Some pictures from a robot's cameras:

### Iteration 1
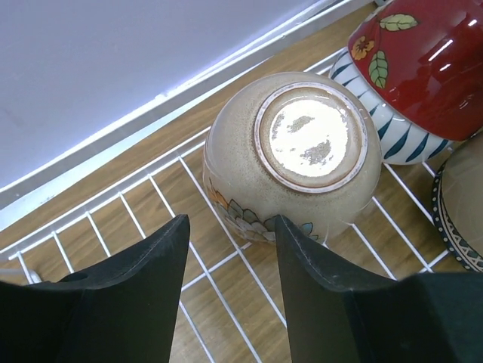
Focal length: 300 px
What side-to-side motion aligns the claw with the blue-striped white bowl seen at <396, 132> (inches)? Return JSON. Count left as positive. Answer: {"left_in": -4.2}
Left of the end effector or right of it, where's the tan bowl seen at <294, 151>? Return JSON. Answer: {"value": "right"}

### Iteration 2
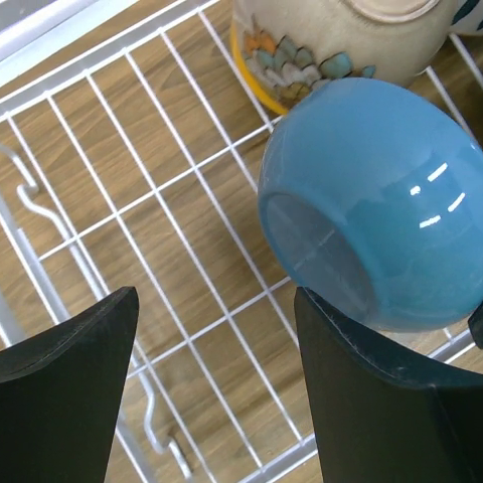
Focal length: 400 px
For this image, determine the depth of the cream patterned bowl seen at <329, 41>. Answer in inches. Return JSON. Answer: {"value_in": 6.7}
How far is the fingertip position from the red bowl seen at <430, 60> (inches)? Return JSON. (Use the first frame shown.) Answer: {"value_in": 5.9}
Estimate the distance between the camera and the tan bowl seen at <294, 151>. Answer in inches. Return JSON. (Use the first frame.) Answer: {"value_in": 5.7}
